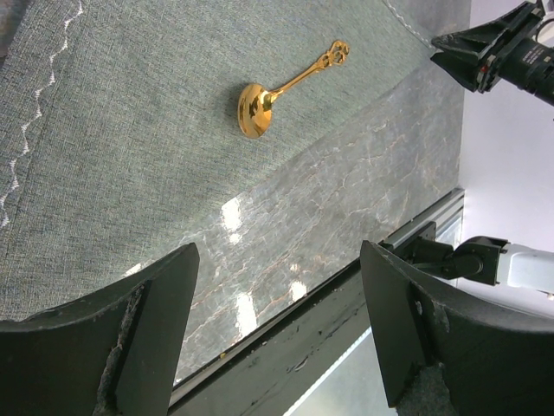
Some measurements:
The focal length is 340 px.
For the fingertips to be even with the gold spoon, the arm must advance 17.1 cm.
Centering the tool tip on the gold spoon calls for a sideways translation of 1.9 cm left.
